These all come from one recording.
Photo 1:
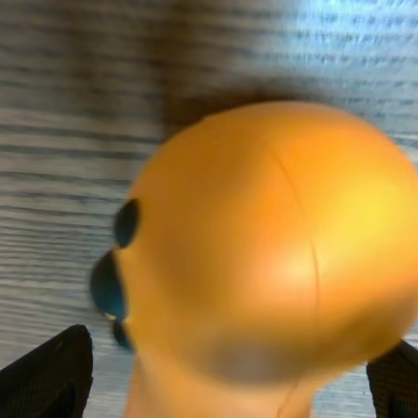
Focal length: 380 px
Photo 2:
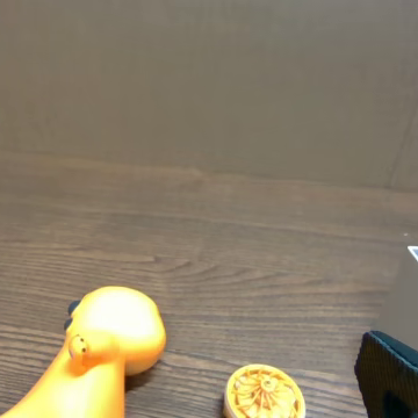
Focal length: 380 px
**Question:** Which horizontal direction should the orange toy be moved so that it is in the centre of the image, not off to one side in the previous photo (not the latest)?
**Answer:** Left.

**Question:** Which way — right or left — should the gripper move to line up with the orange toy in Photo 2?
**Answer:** Left.

